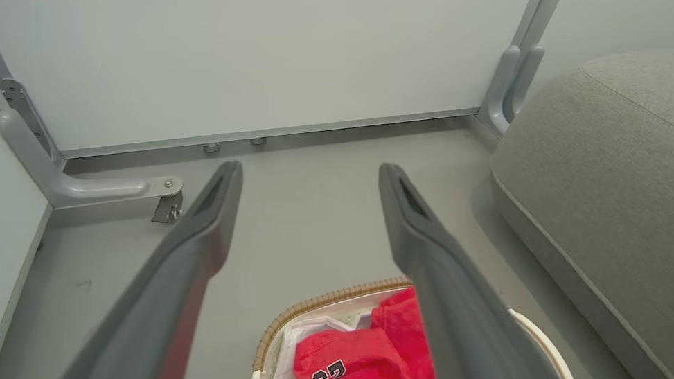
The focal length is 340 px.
Operator: Given 20 cm, is the point at x=341, y=369 nearer the camera than that?
Robot: no
Operator: please estimate depth for the point at x=438, y=113
Measure in cm. Roughly is fine. Just the number.
Robot: 83
Operator: how far away is the point at x=269, y=179 from the camera in this shot
Measure in cm. Roughly is fine. Just the number.
Robot: 71
Operator: How far are the point at x=269, y=179 and the point at x=438, y=113 from each other, in cm? Roughly is fine. Just the number.
Robot: 43
Operator: Where along the depth axis is the point at x=346, y=67, counting from the camera, in cm? Roughly is fine. Just the number.
Robot: 65
